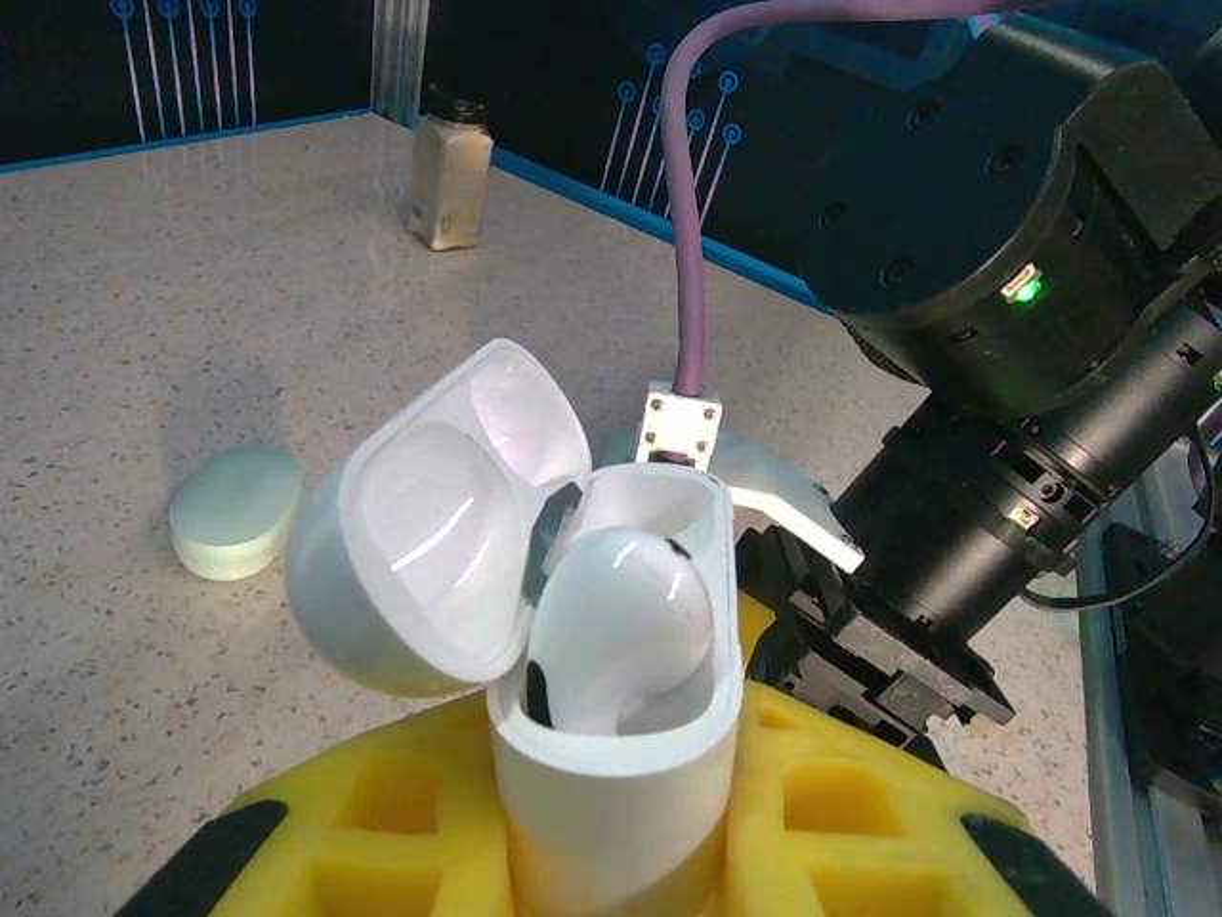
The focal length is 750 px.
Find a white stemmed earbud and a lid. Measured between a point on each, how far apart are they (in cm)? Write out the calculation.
White stemmed earbud: at (621, 631), depth ≈ 5.8 cm
Lid: at (443, 104), depth ≈ 49.2 cm
Offset in the image plane ≈ 27.2 cm
Depth offset = 49.2 - 5.8 = 43.4 cm
Distance = √(offset in the image plane² + depth offset²) = √(27.2² + 43.4²) = 51.2 cm
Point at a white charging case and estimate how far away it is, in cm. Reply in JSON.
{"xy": [409, 545], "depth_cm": 5.8}
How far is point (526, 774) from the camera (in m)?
0.055
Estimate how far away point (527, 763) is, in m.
0.054
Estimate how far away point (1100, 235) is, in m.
0.145
